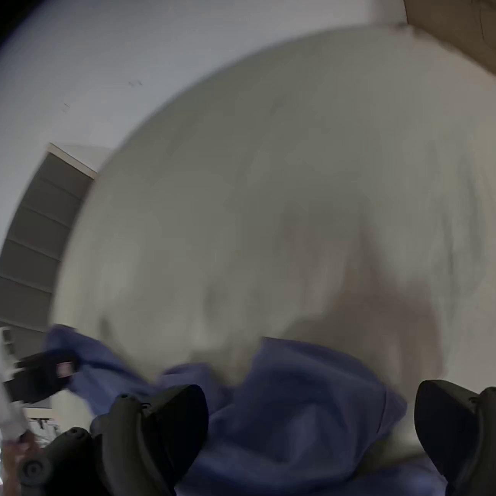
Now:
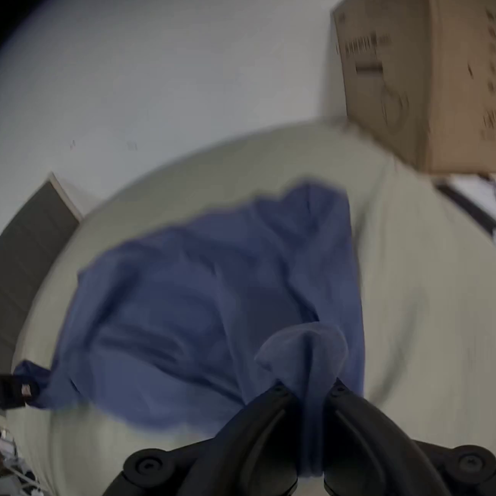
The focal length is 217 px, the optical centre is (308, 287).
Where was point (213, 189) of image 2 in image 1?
[254, 104]
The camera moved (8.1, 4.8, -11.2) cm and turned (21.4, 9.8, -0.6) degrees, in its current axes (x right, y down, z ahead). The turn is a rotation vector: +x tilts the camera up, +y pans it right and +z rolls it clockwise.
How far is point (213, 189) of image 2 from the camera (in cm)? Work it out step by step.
Match in image 1: (254, 104)
Lens distortion: too large to triangulate
Depth ≈ 39.4 cm
